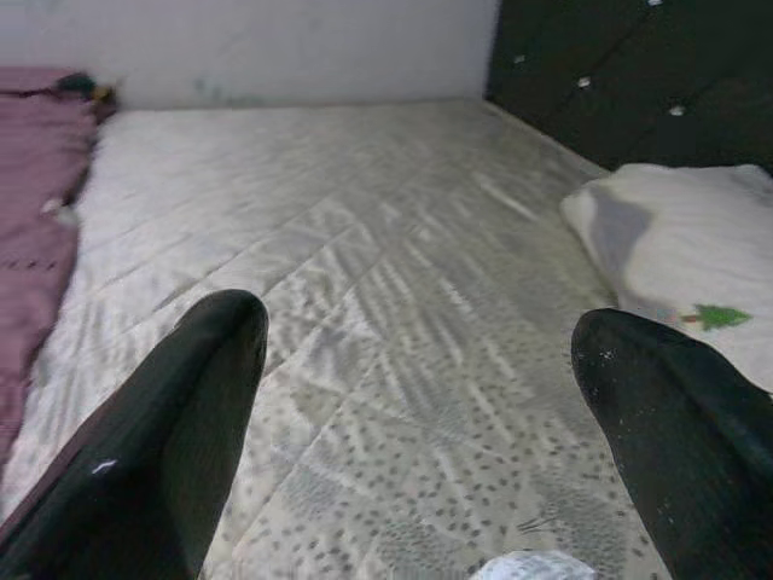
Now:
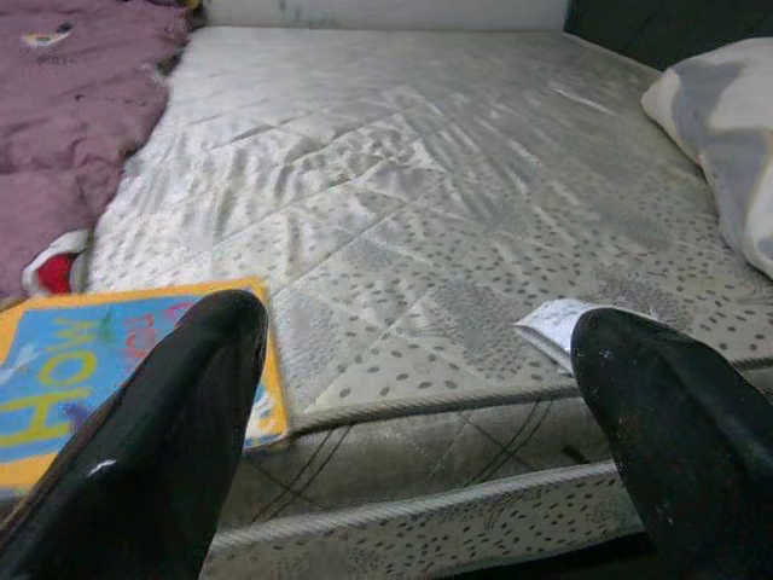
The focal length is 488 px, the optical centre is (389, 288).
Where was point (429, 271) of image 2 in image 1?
[371, 509]
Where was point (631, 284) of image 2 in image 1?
[567, 497]
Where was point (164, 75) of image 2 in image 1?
[72, 203]
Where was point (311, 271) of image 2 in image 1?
[250, 528]
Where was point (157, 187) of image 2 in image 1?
[72, 404]
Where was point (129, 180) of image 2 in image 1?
[38, 394]
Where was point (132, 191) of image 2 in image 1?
[41, 414]
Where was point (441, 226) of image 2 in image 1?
[380, 432]
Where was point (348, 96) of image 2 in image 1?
[275, 220]
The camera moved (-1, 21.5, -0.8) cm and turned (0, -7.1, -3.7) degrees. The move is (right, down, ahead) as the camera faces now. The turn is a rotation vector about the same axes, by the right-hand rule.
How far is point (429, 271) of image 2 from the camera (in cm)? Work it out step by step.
In image 1: (371, 509)
Lens distortion: small
Corrected for the turn = (371, 509) rotated by (0, 7.1, 3.7) degrees = (417, 510)
Shift in y = 510 - 271 = 239 px
Pixels from centre = 510 - 288 = 222 px
Depth = (focal length · move down - pixels from centre · move ahead) / shift = (488 · 21.5 - 222 · (-0.8)) / 239 = (10492 - (-177.6)) / 239 = 10669.6 / 239 = 44.6 cm
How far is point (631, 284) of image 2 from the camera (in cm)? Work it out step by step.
In image 1: (567, 497)
Lens distortion: small
Corrected for the turn = (567, 497) rotated by (0, 7.1, 3.7) degrees = (624, 522)
Shift in y = 522 - 284 = 238 px
Pixels from centre = 522 - 288 = 234 px
Depth = (focal length · move down - pixels from centre · move ahead) / shift = (488 · 21.5 - 234 · (-0.8)) / 238 = (10492 - (-187.2)) / 238 = 10679.2 / 238 = 44.9 cm
